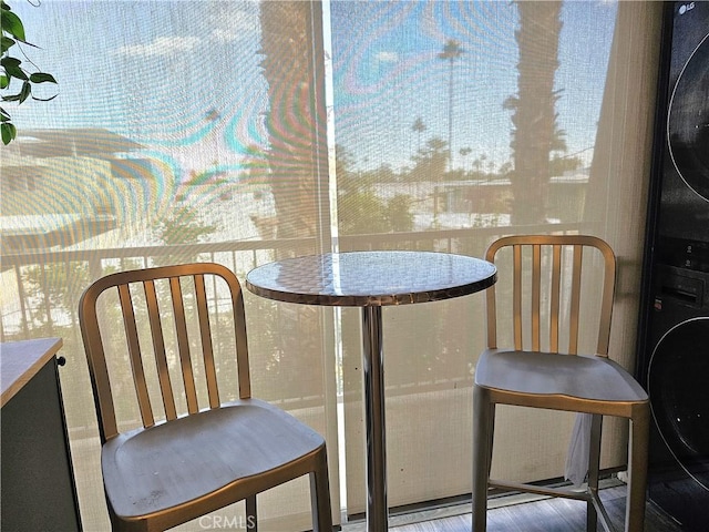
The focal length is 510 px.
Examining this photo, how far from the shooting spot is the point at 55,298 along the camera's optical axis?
1718 mm

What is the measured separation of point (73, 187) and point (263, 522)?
1.44 m

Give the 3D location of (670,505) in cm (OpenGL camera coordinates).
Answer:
(126, -96, -203)

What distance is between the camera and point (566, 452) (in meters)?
2.29

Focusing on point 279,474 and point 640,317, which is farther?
point 640,317

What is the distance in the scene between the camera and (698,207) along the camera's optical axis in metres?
1.82

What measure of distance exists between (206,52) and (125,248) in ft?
2.37

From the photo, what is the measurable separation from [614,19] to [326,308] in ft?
5.30

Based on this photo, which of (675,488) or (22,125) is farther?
(675,488)

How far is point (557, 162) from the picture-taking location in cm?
208

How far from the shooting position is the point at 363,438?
6.72ft

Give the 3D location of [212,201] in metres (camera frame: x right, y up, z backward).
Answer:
(-0.50, 0.23, -1.80)

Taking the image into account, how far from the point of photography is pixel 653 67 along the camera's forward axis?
2.08 meters

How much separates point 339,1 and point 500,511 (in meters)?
2.15

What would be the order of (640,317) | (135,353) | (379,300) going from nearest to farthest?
1. (379,300)
2. (135,353)
3. (640,317)

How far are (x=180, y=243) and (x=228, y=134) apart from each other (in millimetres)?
417

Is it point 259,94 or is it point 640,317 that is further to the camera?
point 640,317

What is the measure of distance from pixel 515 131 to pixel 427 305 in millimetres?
776

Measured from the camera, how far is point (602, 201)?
2.15 metres

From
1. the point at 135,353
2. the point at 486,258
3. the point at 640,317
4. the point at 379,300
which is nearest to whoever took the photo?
the point at 379,300

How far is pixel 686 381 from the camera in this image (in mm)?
1934

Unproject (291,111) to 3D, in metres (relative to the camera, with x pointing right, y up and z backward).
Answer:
(-0.22, 0.55, -1.81)

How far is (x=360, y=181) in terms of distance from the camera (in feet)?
6.27
